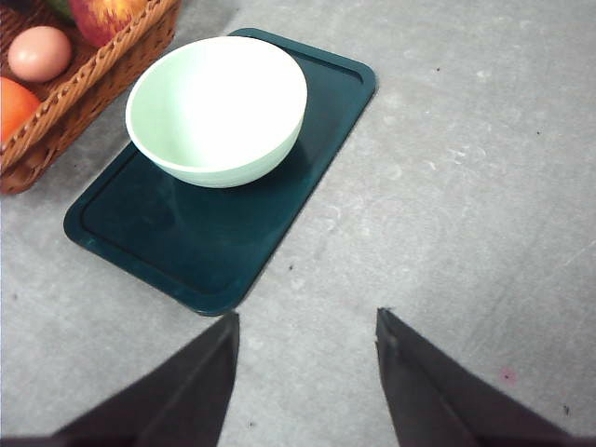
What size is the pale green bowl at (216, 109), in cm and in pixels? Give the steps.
True span ~ 13.1 cm
Edge pixels: (131, 91), (300, 127)
Apparent span = sqrt((300 - 131)**2 + (127 - 91)**2) = 173 px
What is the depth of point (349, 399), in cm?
26.7
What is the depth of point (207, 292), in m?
0.300
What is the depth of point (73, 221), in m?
0.332
